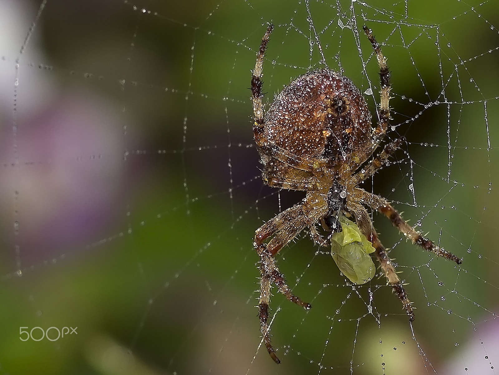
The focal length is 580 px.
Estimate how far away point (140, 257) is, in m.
0.059
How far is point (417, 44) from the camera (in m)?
0.058
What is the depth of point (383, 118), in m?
0.054
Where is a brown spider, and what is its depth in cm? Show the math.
Pixel: (323, 169)
Edge pixels: (271, 24), (278, 361)
Size in the image = sqrt((278 - 271)^2 + (361 - 24)^2) = 337 px
Actual size ≈ 3.2 cm
Depth = focal length * actual size / size in the image = 580 * 3.2 / 337 = 5.5 cm
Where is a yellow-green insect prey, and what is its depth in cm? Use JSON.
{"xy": [352, 252], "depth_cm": 5.1}
